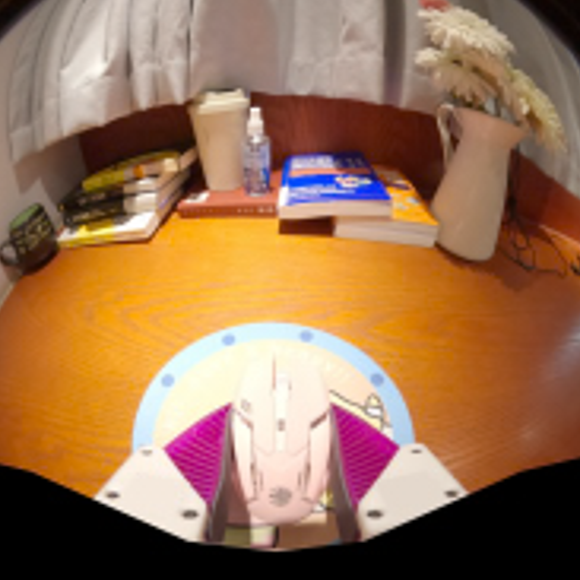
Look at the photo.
### Tell me the distance from the viewpoint to the point at 103,109. Use centimeters. Reply in plain English.
About 21.6 centimetres.

### In terms of distance to the camera, which is greater: the point at 118,486 or the point at 134,131? Reply in plain English.
The point at 134,131 lies farther out.

### Determine the additional camera distance of the point at 109,309 over the point at 274,505. Use centimeters. Reply in plain English.
Roughly 14.2 centimetres.

